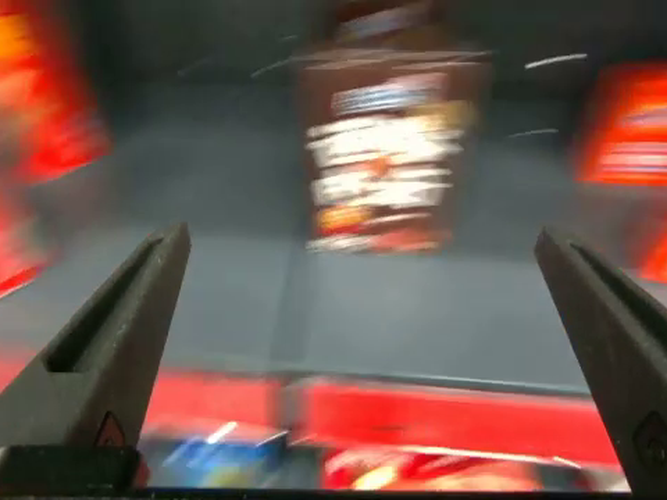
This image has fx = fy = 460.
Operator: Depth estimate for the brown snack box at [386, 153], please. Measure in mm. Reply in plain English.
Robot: The brown snack box at [386, 153] is at a depth of 278 mm.
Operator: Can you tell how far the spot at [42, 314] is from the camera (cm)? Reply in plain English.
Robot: The spot at [42, 314] has a depth from the camera of 31.4 cm.
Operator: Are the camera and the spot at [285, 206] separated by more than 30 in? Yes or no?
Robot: no
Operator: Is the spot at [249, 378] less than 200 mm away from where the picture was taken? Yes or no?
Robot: no
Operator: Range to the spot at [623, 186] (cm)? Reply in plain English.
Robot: The estimated depth of the spot at [623, 186] from the camera is 42.3 cm.
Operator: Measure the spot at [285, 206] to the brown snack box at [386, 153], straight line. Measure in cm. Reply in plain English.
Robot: The spot at [285, 206] and the brown snack box at [386, 153] sit about 14.3 cm from each other.
